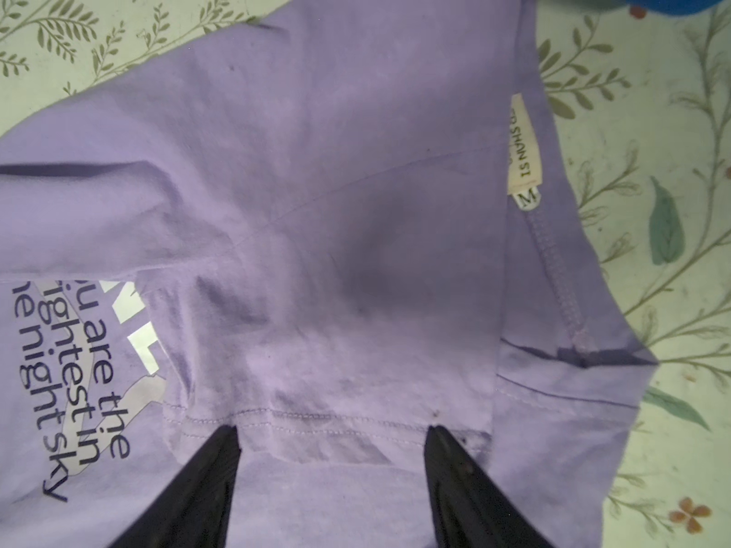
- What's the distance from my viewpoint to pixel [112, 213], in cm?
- Close to 15.1 cm.
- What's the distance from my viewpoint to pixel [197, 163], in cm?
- Close to 14.8 cm.
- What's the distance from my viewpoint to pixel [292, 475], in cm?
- Close to 15.7 cm.
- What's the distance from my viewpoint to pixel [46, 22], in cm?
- Close to 14.8 cm.
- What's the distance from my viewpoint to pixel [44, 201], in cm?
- Close to 15.2 cm.
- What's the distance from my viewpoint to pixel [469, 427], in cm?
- Close to 15.3 cm.
